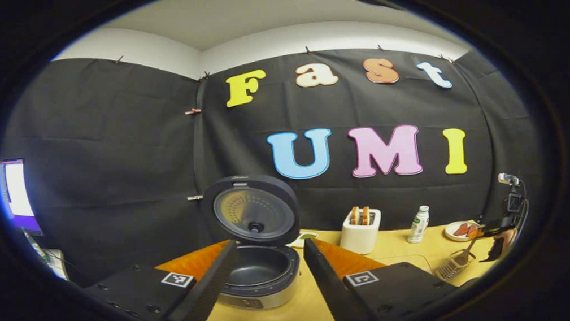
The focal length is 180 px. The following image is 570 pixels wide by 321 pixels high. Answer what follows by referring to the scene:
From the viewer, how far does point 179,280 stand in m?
0.060

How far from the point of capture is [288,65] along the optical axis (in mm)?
868

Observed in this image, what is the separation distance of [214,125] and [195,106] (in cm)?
28.7

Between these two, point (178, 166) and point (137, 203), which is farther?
point (178, 166)

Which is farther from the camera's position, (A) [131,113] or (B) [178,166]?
(B) [178,166]

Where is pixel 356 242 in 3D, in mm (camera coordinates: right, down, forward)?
(246, 306, 513)

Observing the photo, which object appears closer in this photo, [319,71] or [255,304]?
[255,304]

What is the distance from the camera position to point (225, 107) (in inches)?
38.67

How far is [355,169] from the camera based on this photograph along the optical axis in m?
0.822

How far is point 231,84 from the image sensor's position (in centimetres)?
96.9

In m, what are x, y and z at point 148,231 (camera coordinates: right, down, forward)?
(-0.748, 0.437, 0.712)

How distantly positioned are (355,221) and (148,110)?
1202 millimetres

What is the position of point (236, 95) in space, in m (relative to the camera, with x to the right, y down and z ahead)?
(-0.275, -0.438, 0.964)

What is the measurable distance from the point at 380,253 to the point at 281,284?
41.2 cm

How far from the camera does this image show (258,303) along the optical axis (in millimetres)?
244

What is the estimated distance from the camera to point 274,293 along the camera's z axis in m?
0.249

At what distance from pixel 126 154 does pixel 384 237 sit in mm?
1303

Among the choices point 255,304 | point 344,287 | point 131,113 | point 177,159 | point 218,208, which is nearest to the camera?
point 344,287

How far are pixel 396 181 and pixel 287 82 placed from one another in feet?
2.556

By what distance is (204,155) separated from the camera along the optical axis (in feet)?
3.413

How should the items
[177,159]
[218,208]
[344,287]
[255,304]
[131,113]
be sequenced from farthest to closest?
[177,159], [131,113], [218,208], [255,304], [344,287]

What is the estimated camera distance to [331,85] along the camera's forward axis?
82.9 cm

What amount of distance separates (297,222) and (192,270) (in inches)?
13.24
